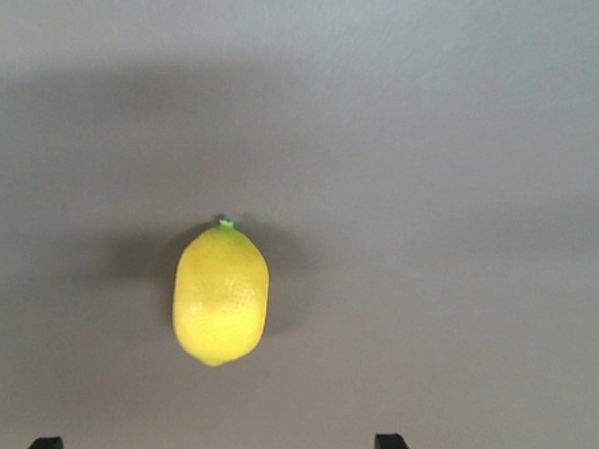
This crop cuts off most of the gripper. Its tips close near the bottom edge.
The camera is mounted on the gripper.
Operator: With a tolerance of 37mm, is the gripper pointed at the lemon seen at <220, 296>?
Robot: yes
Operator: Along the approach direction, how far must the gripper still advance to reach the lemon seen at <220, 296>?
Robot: approx. 0.152m
